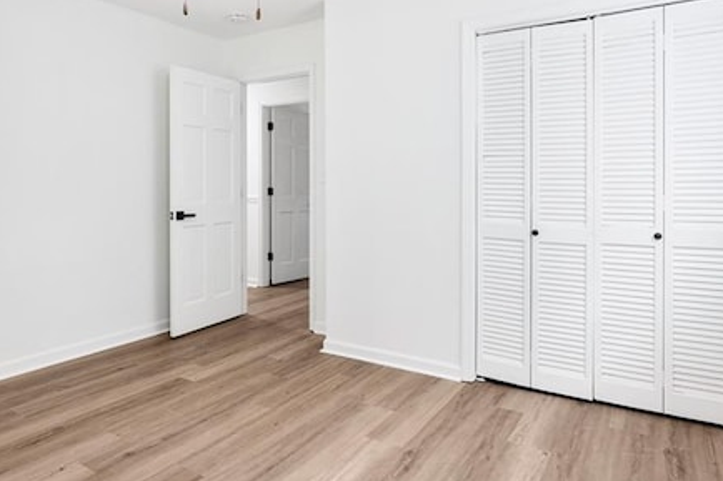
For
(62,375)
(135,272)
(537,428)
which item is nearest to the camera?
(537,428)

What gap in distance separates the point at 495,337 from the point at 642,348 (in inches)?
28.7

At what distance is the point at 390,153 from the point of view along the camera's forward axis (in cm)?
332

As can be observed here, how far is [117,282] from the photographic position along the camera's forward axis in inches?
146

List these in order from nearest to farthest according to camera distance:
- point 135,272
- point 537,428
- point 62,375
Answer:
point 537,428
point 62,375
point 135,272

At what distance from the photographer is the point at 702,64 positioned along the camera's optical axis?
2516 mm

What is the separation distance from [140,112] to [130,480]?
2.73 metres

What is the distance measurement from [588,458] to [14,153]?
3.50 meters

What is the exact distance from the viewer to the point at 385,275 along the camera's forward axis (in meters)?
3.42

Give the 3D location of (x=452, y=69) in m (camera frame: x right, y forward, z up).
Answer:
(0.54, 3.06, 1.04)

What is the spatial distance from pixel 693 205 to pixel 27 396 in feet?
11.9

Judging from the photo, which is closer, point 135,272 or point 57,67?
point 57,67

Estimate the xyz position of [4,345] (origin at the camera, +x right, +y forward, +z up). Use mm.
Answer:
(-2204, 3006, -645)

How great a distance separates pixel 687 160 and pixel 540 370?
51.9 inches

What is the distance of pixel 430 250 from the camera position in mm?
3243

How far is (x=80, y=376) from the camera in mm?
3083

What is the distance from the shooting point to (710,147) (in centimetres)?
253

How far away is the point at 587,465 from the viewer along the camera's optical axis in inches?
89.9

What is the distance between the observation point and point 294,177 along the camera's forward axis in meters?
6.50

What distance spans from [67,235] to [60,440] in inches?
60.0

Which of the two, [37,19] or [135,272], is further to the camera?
[135,272]

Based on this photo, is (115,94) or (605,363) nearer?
(605,363)

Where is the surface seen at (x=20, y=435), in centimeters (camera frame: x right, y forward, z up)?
(-161, 235, -92)
